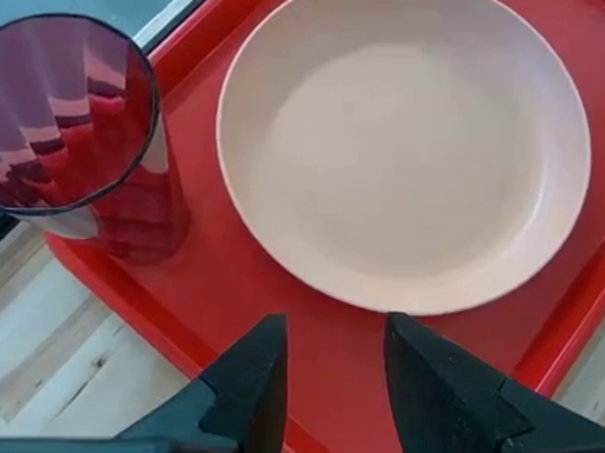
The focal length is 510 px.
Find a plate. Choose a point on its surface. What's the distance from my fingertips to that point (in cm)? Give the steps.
Where the fingertips would meet: at (342, 338), depth ≈ 11.0 cm
Plate: at (405, 142), depth ≈ 36.9 cm
Forward = object depth - fingertip depth = 36.9 - 11.0 = 25.9 cm
Right of the fingertips ≈ 7.0 cm
Down from the fingertips ≈ -9.7 cm
Distance = √(forward² + right² + down²) = √(25.9² + 7.0² + (-9.7)²) = 28.5 cm
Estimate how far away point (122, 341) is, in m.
0.335
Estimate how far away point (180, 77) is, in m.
0.377
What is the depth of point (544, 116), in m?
0.363
